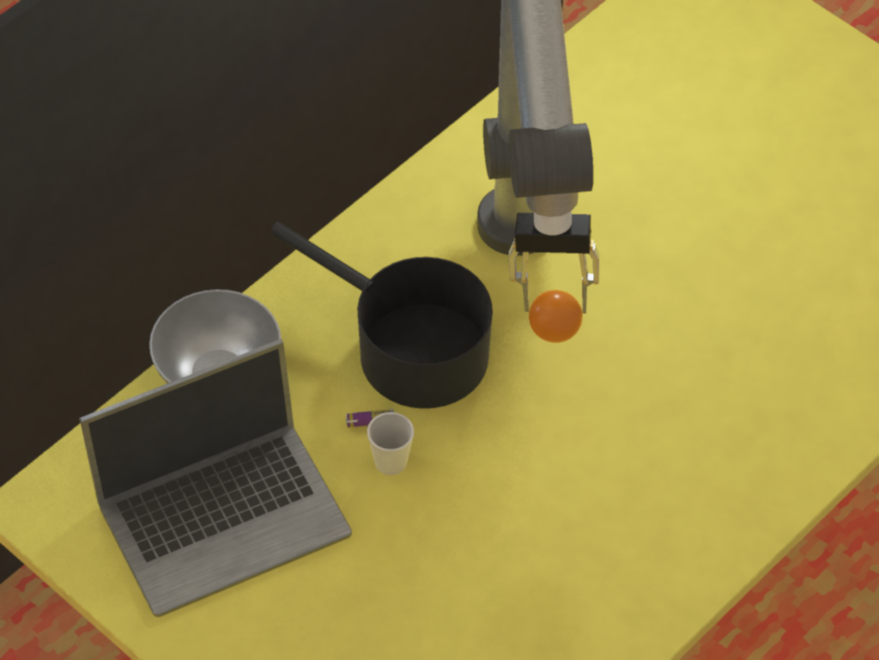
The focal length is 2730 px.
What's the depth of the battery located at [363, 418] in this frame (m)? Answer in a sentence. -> From where the picture was taken, the battery located at [363, 418] is about 4.02 metres away.
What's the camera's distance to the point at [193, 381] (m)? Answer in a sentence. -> The point at [193, 381] lies at roughly 3.85 metres from the camera.
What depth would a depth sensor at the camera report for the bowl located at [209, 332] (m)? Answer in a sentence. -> Measured from the camera, the bowl located at [209, 332] is 4.11 metres away.
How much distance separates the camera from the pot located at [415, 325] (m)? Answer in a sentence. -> Measured from the camera, the pot located at [415, 325] is 4.14 metres away.
